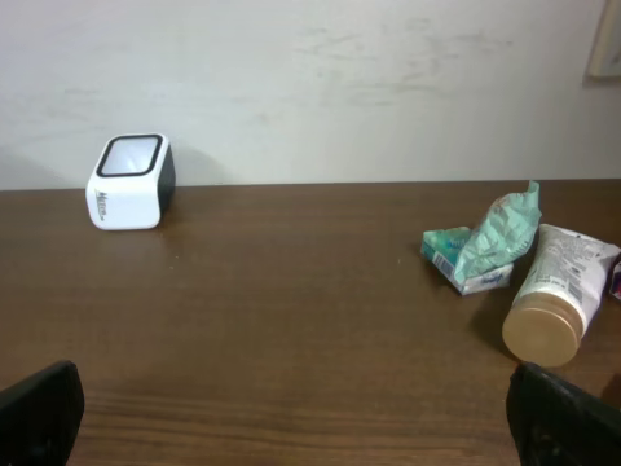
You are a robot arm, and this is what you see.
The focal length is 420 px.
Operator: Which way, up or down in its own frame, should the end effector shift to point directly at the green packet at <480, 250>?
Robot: down
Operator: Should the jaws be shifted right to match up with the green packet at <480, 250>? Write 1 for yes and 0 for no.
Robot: 1
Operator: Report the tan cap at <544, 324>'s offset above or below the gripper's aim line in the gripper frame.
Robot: 11.0 centimeters down
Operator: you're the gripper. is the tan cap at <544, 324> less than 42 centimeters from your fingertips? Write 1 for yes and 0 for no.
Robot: 1
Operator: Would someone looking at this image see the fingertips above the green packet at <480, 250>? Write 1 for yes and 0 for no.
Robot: 0
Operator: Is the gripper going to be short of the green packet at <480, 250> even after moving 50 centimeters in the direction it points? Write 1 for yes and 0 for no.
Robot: 0
